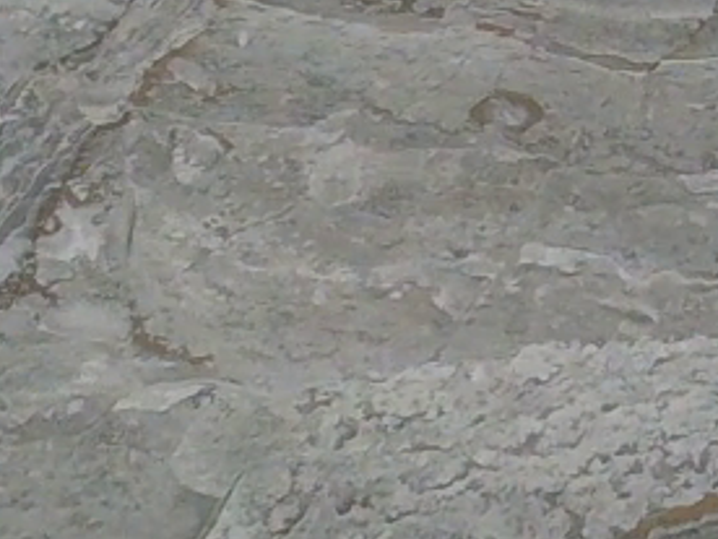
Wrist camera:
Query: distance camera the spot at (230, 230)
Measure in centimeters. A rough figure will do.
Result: Approximately 19 centimeters
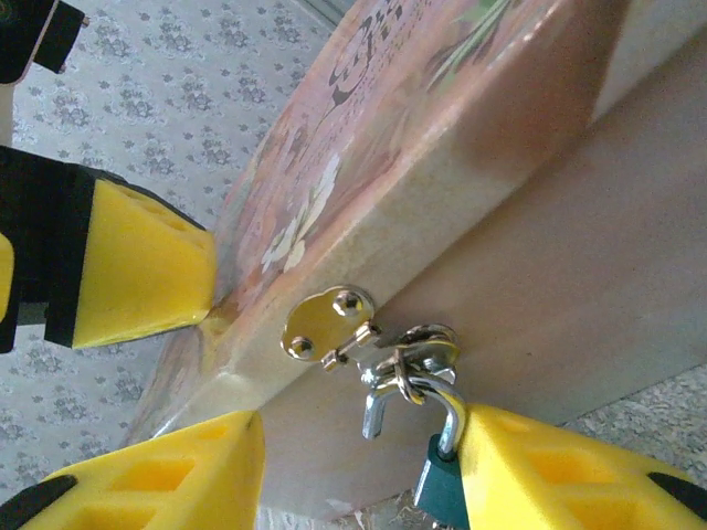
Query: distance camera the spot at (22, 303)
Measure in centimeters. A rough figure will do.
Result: Approximately 15 centimeters
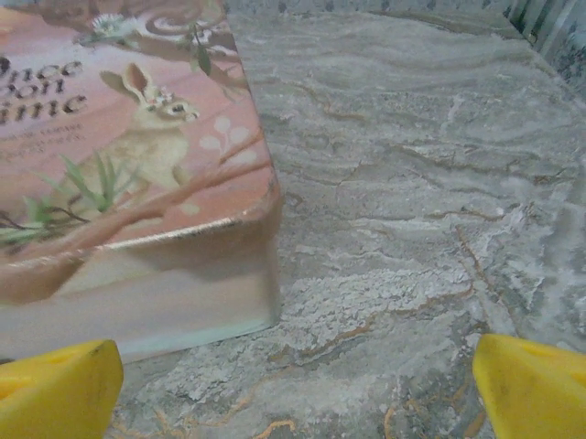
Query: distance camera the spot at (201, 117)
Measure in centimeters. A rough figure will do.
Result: Approximately 13 centimeters
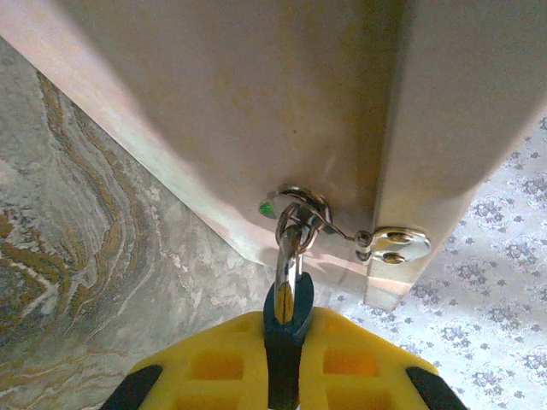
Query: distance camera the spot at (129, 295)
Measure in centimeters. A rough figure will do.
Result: Approximately 11 centimeters
